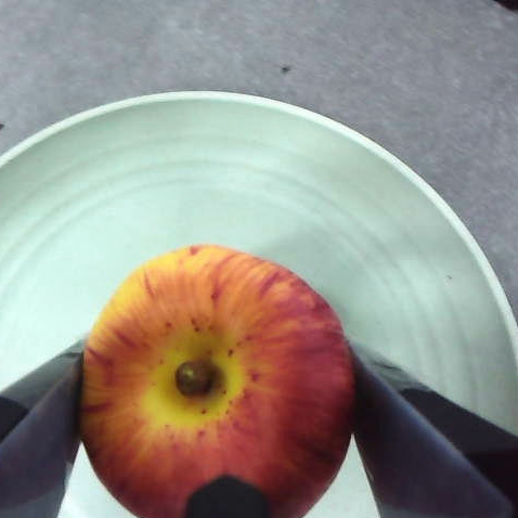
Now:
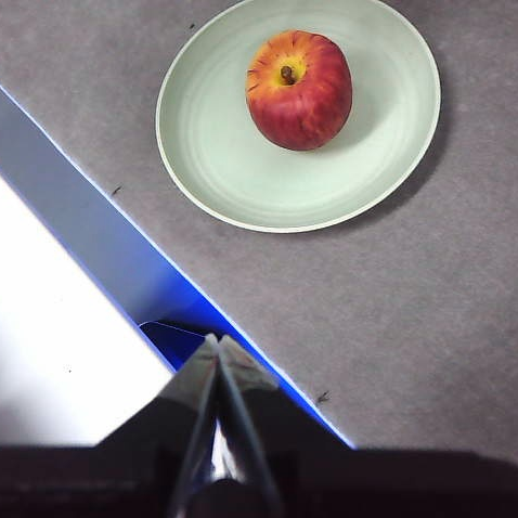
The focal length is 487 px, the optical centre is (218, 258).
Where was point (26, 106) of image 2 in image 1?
out of view
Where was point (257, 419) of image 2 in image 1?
on the gripper
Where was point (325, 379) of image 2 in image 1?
out of view
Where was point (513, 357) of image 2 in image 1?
out of view
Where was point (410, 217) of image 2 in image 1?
out of view
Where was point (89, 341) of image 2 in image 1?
out of view
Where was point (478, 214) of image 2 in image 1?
out of view
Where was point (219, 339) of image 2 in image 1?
on the gripper
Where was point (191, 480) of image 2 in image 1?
on the gripper
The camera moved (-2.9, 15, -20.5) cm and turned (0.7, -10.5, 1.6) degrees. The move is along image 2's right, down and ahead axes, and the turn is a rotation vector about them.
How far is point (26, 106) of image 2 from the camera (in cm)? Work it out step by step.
In image 1: out of view, so can't triangulate
Depth ≈ 43.2 cm
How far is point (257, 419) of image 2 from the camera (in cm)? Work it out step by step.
In image 1: it moves with the camera, so can't triangulate
Depth ≈ 8.8 cm
